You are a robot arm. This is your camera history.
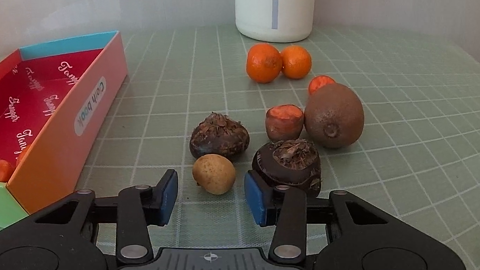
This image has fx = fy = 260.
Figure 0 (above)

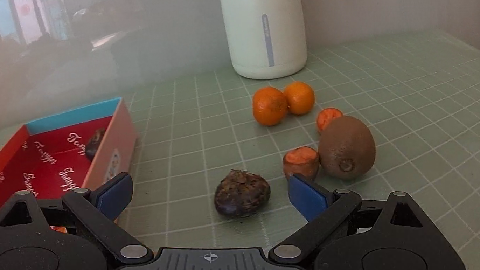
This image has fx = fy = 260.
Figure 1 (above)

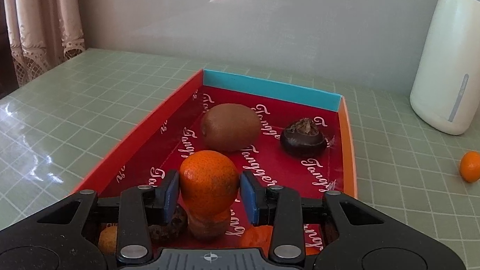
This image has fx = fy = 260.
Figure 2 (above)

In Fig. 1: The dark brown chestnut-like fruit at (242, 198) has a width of 0.04 m.
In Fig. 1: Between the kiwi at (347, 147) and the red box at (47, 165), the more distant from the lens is the red box.
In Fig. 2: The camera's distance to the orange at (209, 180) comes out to 0.13 m.
